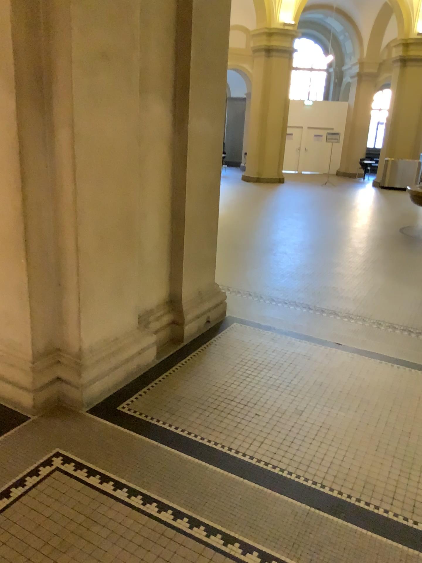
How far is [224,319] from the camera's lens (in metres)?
4.03

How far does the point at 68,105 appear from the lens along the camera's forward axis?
90.2 inches

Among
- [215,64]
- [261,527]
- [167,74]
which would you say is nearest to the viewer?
[261,527]

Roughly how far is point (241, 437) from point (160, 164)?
184cm

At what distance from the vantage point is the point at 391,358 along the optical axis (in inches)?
137

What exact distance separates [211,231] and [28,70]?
1.92 m

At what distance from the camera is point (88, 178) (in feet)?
8.11

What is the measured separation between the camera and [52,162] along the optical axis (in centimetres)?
245

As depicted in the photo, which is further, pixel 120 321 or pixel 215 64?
pixel 215 64

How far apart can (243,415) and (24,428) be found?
3.92 feet

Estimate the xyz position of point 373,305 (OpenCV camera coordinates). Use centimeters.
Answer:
(158, 29, 451)

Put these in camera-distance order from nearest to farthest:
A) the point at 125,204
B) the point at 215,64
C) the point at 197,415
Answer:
the point at 197,415 → the point at 125,204 → the point at 215,64

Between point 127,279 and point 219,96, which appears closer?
point 127,279

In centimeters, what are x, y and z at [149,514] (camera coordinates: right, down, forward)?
(-25, 100, 194)

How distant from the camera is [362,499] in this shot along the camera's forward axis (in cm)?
209

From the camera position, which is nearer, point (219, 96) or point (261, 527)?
point (261, 527)

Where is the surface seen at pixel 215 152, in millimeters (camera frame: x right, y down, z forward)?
(41, -955, 3602)

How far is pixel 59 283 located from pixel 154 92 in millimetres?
1355

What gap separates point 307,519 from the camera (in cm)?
196

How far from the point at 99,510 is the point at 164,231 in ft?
6.30

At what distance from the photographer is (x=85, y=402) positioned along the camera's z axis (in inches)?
106

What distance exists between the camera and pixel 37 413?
2.58m

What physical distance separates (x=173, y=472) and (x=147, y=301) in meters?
1.34
